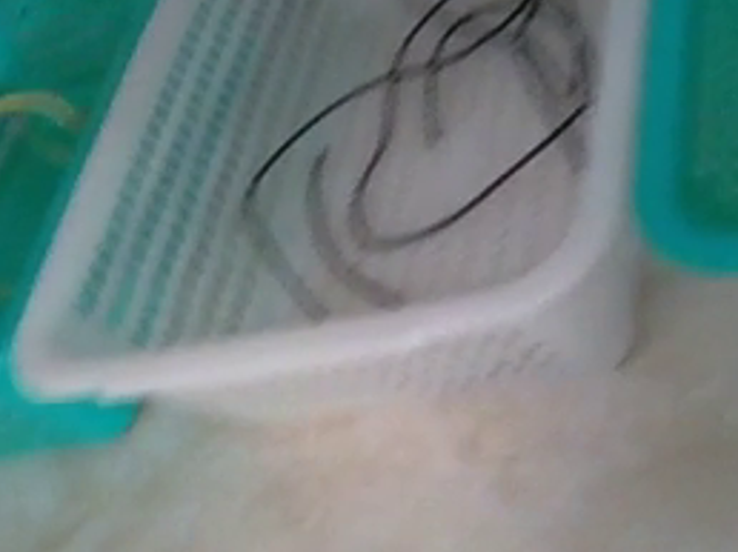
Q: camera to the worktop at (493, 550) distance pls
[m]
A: 0.413 m or so.
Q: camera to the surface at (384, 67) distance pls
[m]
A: The surface at (384, 67) sits about 0.618 m away.
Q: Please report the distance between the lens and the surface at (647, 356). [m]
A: Roughly 0.424 m from the viewpoint.
